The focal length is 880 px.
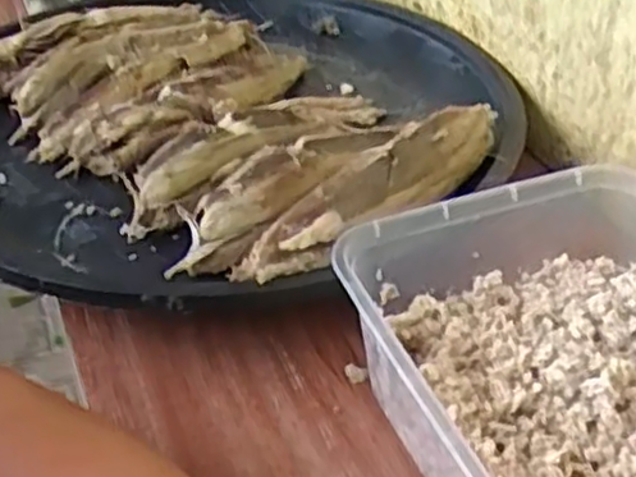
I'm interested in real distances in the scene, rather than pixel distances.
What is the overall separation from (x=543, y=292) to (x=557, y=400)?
0.068 meters

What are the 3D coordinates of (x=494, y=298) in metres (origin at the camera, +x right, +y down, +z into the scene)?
(0.081, 0.028, 0.412)

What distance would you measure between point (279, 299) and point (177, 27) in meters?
0.273

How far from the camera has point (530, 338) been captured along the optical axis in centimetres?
38.3

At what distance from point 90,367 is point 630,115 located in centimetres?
31.2

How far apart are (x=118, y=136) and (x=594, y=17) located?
0.272m

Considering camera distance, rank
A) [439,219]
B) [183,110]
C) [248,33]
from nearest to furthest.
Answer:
[439,219]
[183,110]
[248,33]

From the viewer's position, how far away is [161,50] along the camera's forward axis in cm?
57.5

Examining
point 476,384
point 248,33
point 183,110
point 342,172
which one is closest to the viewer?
point 476,384

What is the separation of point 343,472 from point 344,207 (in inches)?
5.01

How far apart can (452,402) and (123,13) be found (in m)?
0.400

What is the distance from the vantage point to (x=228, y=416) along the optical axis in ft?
1.332

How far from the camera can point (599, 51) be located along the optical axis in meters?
0.493

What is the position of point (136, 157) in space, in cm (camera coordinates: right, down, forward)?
(-10.5, -4.6, 50.4)

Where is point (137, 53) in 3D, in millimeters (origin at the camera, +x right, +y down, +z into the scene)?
(-119, -123, 579)

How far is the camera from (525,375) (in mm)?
362

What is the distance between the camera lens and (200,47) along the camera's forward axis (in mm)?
582

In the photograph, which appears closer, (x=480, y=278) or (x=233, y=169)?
(x=480, y=278)

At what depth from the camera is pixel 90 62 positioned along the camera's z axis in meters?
0.564

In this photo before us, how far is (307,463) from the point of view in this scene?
15.04 inches

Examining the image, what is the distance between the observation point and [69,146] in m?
0.512

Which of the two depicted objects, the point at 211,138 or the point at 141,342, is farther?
the point at 211,138

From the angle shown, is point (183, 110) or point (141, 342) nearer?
point (141, 342)
